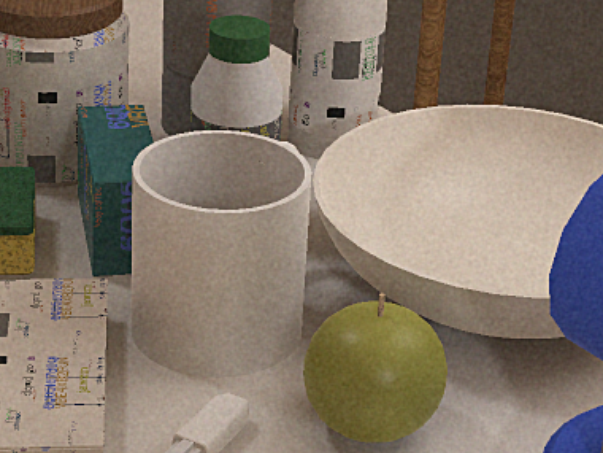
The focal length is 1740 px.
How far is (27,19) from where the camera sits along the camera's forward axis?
2.885 ft

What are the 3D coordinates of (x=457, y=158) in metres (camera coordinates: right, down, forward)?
(0.083, -0.036, 0.923)

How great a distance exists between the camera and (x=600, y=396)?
30.86 inches

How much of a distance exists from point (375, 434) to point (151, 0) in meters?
0.514

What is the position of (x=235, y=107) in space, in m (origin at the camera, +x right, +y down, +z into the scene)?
(-0.032, -0.058, 0.853)

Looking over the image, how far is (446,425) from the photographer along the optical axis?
0.760m

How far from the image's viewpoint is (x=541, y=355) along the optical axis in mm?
811

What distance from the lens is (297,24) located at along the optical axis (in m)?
0.949

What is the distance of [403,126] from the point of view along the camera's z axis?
91.1 cm

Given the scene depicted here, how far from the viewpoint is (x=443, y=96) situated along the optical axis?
2637 mm

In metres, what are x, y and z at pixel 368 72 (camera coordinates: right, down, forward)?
(0.037, -0.085, 0.953)

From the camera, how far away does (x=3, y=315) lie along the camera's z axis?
2.570 feet

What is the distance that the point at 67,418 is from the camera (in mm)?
718
